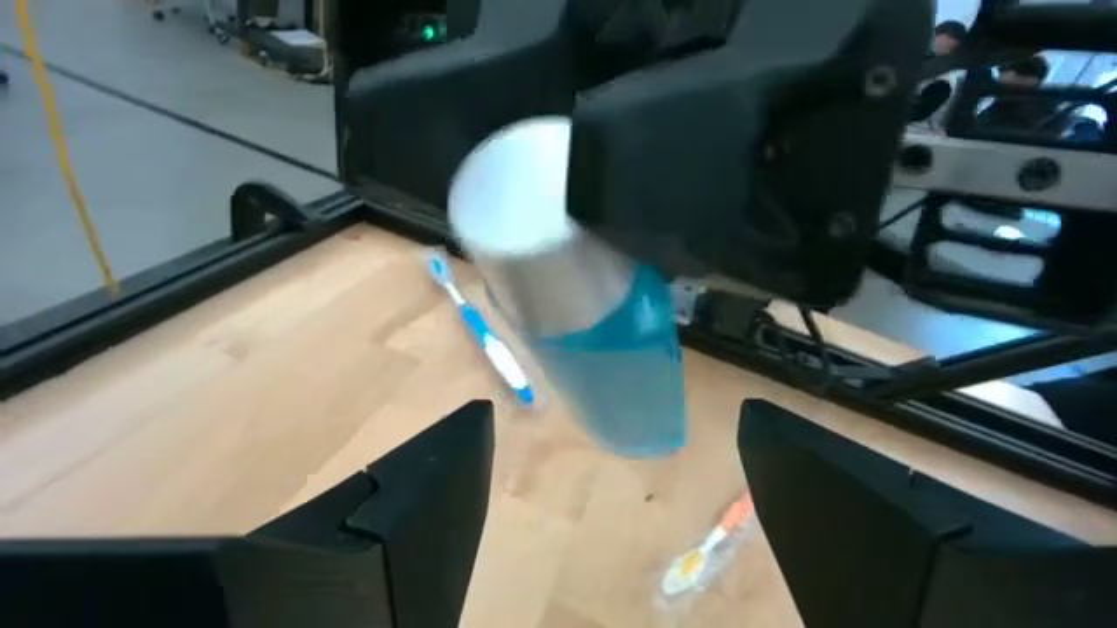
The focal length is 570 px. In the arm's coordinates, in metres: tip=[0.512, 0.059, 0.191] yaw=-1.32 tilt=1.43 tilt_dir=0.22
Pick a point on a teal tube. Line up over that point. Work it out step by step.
Teal tube: pixel (601, 332)
Where the gripper would land: (615, 417)
Offset right in the image ≈ -0.011 m
Offset up in the image ≈ -0.015 m (measured in the arm's xy plane; from this camera angle, the point appears above the landing spot)
Image right, in the arm's axes = (cos(yaw), sin(yaw)) = (cos(-1.32), sin(-1.32)) = (0.248, -0.969)
Image up, in the arm's axes = (-sin(yaw), cos(yaw)) = (0.969, 0.248)
Move = offset right × image right + offset up × image up = -0.011 × (0.248, -0.969) + (-0.015) × (0.969, 0.248) = (-0.017, 0.007) m
Goal = tip + move = (0.512, 0.059) + (-0.017, 0.007) = (0.495, 0.066) m
Length of the move = √((-0.017)² + 0.007²) = 0.018 m
Lined up before moving (within 0.02 m)? 0.018 < 0.02, so yes
